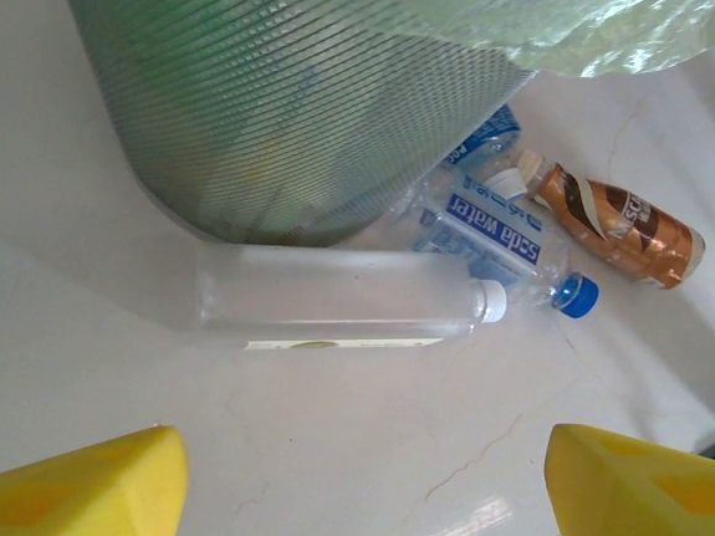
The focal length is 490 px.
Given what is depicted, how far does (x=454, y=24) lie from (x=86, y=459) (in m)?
0.124

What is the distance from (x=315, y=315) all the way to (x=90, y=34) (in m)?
0.181

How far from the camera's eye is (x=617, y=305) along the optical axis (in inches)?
16.57

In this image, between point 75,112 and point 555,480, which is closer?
point 555,480

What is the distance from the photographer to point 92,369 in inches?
11.06

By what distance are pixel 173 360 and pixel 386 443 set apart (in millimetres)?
146

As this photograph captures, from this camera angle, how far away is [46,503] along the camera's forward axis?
2.77 inches

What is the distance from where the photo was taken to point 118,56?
0.195 meters

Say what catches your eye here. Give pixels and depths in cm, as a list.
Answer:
- blue-labelled bottle (494, 226): 33.4 cm
- bin (296, 110): 17.4 cm

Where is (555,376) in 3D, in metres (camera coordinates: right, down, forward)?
(0.154, 0.084, 0.379)

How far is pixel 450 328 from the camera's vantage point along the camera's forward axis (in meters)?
0.316

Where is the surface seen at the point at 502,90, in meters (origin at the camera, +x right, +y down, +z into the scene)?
(0.055, -0.067, 0.184)

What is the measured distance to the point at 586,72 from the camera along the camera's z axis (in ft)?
0.494

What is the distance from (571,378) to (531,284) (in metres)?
0.097

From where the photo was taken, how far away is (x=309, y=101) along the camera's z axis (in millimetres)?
168

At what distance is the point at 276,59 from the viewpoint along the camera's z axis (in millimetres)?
151

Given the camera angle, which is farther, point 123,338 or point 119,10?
point 123,338

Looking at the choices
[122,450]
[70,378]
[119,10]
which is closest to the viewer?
[122,450]
